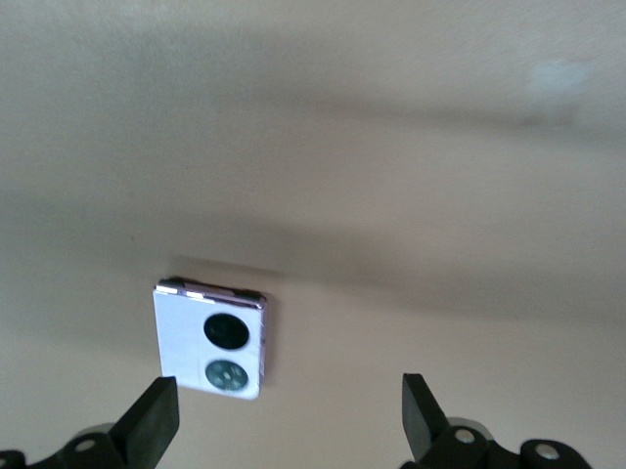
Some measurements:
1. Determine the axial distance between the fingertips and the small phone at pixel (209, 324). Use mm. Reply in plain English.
Looking down the gripper's axis, the fingertips are behind the small phone at pixel (209, 324) by 84mm.
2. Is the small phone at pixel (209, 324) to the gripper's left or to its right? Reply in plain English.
For alignment with the small phone at pixel (209, 324), the direction of travel is left.
